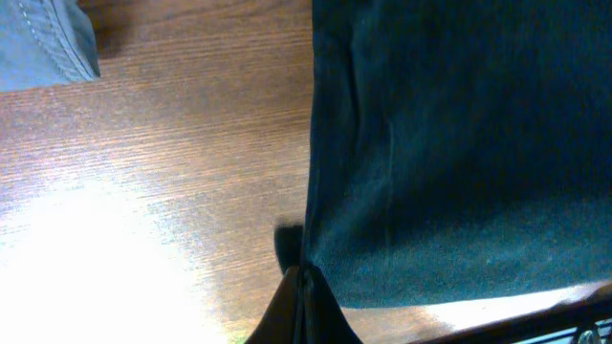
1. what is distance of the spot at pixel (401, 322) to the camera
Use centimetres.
approximately 29.4 centimetres
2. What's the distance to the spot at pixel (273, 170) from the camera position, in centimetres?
approximately 20.9 centimetres
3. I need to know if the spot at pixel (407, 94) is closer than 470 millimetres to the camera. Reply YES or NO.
YES
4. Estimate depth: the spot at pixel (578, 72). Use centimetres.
approximately 20.9 centimetres
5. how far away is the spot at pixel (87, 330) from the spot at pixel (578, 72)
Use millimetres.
approximately 400 millimetres
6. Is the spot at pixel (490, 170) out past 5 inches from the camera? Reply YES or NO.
YES
